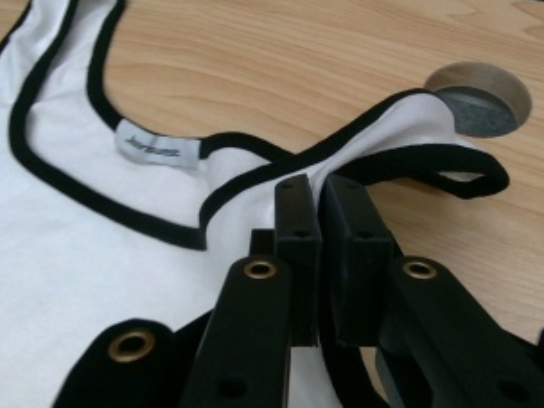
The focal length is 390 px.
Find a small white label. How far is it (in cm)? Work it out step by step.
Position in the image: (157, 144)
Edges: (152, 164), (160, 135)
Size in pixels = √((160 - 152)² + (164 - 135)²) = 30 px
Physical size ≈ 1.5 cm
Depth = focal length × physical size / size in pixels = 390 × 1.5 / 30 = 19.5 cm
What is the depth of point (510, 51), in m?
0.203
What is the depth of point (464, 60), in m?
0.204
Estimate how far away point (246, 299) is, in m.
0.062
